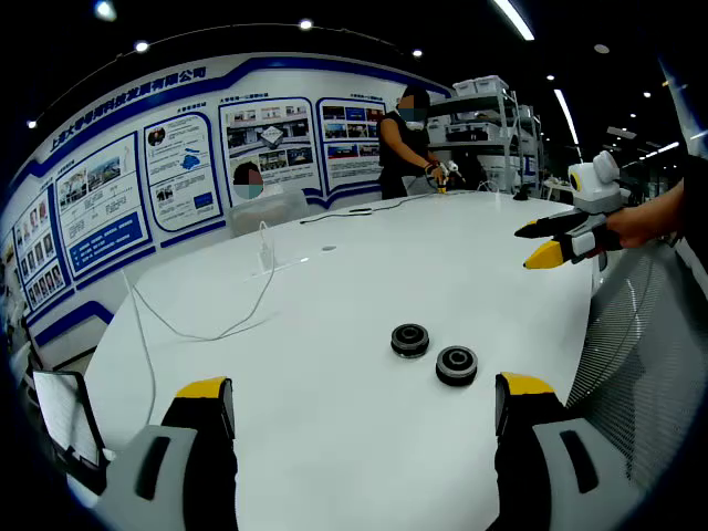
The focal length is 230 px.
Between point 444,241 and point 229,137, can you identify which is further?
point 229,137

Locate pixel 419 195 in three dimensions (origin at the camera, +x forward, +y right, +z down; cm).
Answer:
(155.6, 41.7, -53.8)

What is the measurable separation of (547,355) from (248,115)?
249.7cm

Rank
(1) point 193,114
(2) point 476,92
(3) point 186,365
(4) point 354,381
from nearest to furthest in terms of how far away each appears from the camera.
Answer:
(4) point 354,381, (3) point 186,365, (1) point 193,114, (2) point 476,92

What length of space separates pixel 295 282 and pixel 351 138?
8.074ft

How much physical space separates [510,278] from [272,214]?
3.566 ft

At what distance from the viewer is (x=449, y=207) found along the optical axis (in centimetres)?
102.9

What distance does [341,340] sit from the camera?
11.30 inches

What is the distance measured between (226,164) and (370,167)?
165.9 centimetres

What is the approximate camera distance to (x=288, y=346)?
0.283 m

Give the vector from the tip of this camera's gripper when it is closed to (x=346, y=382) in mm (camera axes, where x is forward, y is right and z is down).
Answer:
(107, -18, 56)

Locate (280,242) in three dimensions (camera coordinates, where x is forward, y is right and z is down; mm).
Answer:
(776, -279, -99)

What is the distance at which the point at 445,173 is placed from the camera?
1318 millimetres

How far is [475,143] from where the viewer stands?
1.985 metres

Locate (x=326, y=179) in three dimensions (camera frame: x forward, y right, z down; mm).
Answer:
(2390, -368, -996)

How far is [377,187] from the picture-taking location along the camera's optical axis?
2.815 metres

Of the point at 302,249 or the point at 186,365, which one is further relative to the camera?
the point at 302,249

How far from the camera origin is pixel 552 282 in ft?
1.063

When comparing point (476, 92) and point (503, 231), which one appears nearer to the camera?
point (503, 231)

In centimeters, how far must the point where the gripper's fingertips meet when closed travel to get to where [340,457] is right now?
9.8

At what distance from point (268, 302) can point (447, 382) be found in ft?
1.061

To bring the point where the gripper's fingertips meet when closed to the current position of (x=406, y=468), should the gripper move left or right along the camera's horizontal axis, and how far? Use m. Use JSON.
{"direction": "right", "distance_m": 0.031}

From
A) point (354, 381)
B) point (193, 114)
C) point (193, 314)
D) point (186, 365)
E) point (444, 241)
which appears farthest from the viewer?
point (193, 114)

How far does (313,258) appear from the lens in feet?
1.909

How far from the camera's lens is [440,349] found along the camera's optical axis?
0.249m

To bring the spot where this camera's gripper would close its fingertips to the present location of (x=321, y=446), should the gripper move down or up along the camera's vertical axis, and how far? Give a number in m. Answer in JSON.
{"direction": "down", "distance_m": 0.089}

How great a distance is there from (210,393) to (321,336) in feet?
0.741
